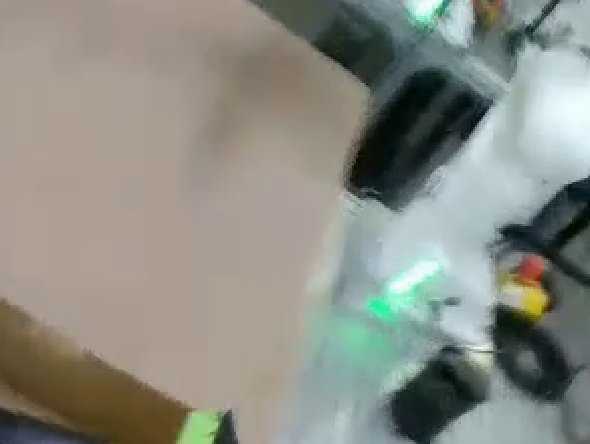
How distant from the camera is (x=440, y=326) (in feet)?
3.15

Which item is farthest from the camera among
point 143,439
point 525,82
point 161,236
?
point 525,82

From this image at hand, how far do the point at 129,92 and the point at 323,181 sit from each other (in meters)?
0.24

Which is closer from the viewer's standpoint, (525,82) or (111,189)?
(111,189)

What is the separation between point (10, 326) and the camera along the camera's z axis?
0.44 metres

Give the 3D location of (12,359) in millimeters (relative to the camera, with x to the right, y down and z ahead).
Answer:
(-189, 89, 447)

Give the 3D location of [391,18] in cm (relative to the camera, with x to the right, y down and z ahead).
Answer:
(24.9, -55.0, 188.1)

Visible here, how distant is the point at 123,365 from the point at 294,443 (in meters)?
0.28

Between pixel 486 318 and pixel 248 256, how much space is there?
46.8 centimetres

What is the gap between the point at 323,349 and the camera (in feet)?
2.80

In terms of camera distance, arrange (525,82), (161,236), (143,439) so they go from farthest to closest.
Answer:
(525,82) → (161,236) → (143,439)

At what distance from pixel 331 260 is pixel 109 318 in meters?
0.46

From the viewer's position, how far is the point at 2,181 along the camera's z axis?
563 mm

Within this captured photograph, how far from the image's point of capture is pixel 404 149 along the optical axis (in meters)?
2.23

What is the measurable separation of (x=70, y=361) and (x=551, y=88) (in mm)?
617

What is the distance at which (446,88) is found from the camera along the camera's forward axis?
2115 millimetres

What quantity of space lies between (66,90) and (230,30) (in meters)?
0.31

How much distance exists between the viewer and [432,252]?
0.94 metres

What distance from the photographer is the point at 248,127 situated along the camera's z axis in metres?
0.81

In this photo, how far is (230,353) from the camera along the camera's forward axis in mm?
581

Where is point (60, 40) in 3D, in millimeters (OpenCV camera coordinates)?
(-251, -186, 716)

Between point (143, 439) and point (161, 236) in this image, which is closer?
point (143, 439)

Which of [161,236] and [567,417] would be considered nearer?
[161,236]
